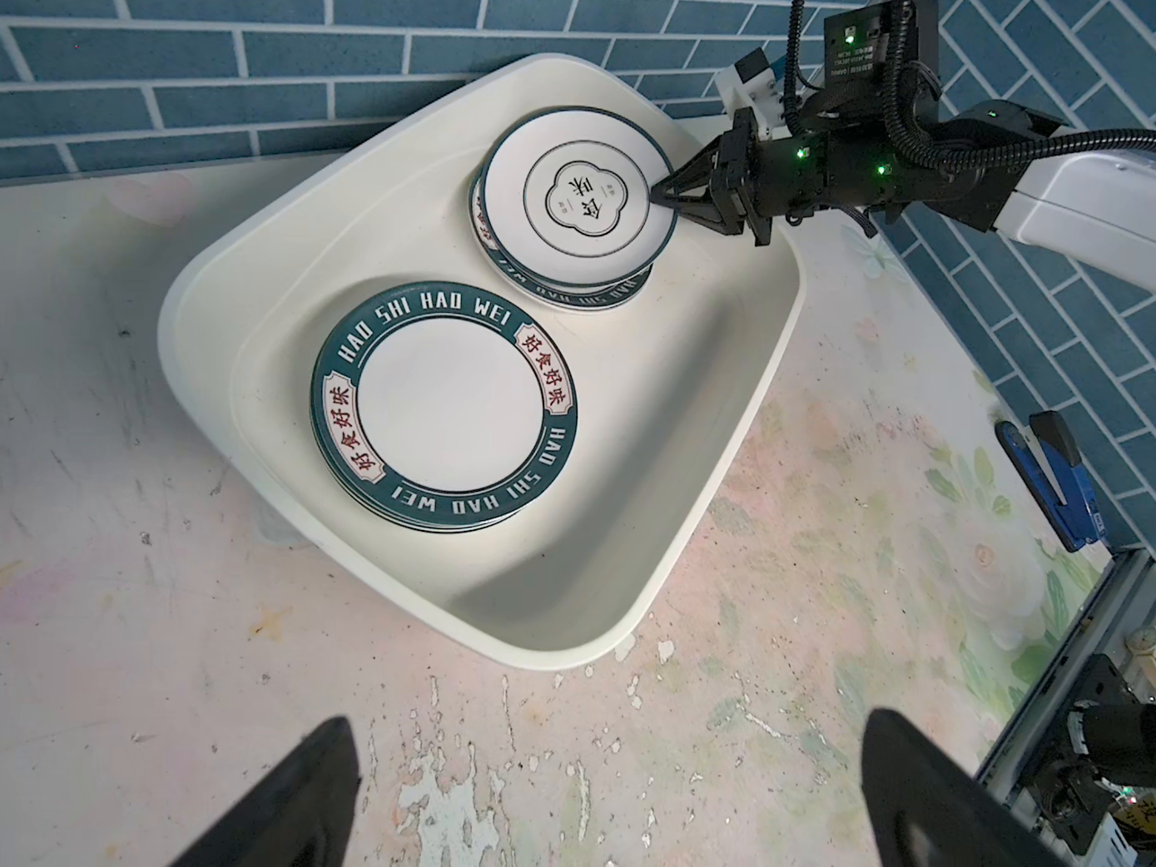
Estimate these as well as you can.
Question: Tell me if the plate at pixel (x=442, y=379) would slide into a 0.3 m opening without touching the sides. Reply YES or NO.
Answer: YES

Question: Looking at this photo, what's the depth of the plate at pixel (x=442, y=379), in meters? No need to be exact. Number only.
Answer: 0.41

